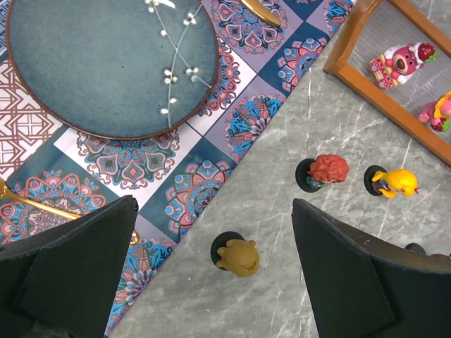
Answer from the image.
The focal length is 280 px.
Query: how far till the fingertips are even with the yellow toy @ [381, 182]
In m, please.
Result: The yellow toy @ [381, 182]: 0.154 meters.
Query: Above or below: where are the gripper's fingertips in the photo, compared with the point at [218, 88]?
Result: In the photo, the gripper's fingertips are below the point at [218, 88].
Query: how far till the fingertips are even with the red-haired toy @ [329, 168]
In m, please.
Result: The red-haired toy @ [329, 168]: 0.131 meters.
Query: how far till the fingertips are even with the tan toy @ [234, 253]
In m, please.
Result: The tan toy @ [234, 253]: 0.037 meters.
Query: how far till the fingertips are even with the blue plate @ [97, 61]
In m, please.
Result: The blue plate @ [97, 61]: 0.201 meters.
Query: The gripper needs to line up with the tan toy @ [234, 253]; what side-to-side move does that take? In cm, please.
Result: Around 1.6 centimeters right.
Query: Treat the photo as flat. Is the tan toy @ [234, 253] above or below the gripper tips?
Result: In the photo, the tan toy @ [234, 253] is below the gripper tips.
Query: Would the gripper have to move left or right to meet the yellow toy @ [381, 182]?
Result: I'm going with right.
